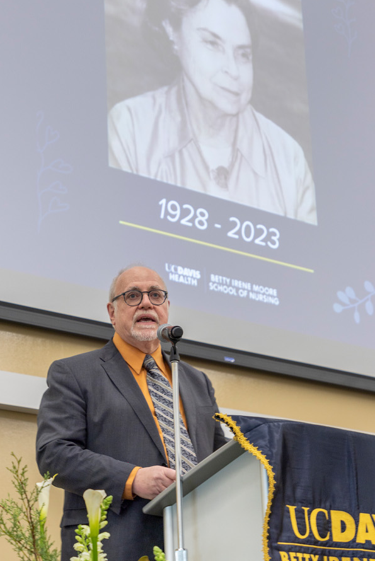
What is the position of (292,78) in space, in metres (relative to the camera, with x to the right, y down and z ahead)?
(0.46, -0.89, 4.12)

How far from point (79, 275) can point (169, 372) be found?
714mm

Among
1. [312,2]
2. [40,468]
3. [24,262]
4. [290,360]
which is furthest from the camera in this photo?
[312,2]

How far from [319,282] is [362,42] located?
134cm

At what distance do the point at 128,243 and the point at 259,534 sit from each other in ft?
5.62

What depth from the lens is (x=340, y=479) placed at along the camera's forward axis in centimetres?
184

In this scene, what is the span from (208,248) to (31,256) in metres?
0.73

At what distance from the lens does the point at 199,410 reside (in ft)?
8.38

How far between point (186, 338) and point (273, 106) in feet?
3.87

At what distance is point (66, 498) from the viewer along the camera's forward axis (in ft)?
7.66

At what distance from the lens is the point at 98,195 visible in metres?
3.32

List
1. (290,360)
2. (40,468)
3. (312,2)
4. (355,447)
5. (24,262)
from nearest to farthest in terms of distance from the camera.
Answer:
(355,447) → (40,468) → (24,262) → (290,360) → (312,2)

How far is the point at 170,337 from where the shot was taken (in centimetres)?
202

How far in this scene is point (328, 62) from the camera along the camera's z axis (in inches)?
169

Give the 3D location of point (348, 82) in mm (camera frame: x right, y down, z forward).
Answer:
(741, -914, 4326)

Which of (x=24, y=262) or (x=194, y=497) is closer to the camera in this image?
(x=194, y=497)

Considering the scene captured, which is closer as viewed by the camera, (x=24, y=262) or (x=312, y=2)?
(x=24, y=262)

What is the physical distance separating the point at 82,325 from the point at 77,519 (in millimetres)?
1014

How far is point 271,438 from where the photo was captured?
5.86ft

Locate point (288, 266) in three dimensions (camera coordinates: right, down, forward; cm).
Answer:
(41, -5, 373)

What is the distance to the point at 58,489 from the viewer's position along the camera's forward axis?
3141 millimetres

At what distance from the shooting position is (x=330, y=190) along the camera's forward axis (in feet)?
13.3

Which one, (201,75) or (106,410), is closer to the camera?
(106,410)
